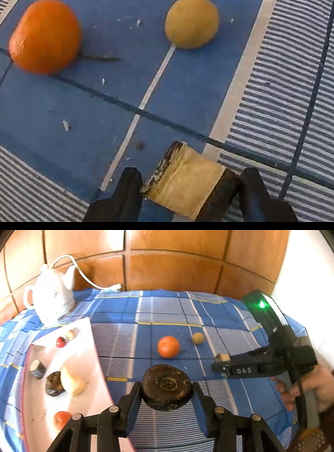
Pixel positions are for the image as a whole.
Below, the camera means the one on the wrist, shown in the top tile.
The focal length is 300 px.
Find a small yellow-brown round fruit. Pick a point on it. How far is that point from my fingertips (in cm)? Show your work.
Where the fingertips would meet: pixel (192, 177), depth: about 12.9 cm
Small yellow-brown round fruit: pixel (191, 22), depth: about 13.9 cm
Ahead = object depth - fingertip depth = 13.9 - 12.9 = 1.0 cm
Right of the fingertips: about -0.1 cm
Down from the fingertips: about -7.1 cm
Total distance = sqrt(ahead^2 + right^2 + down^2) = sqrt(1.0^2 + (-0.1)^2 + (-7.1)^2) = 7.2 cm
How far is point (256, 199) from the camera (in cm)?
9.6
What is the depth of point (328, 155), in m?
0.12
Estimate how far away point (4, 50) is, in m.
0.17
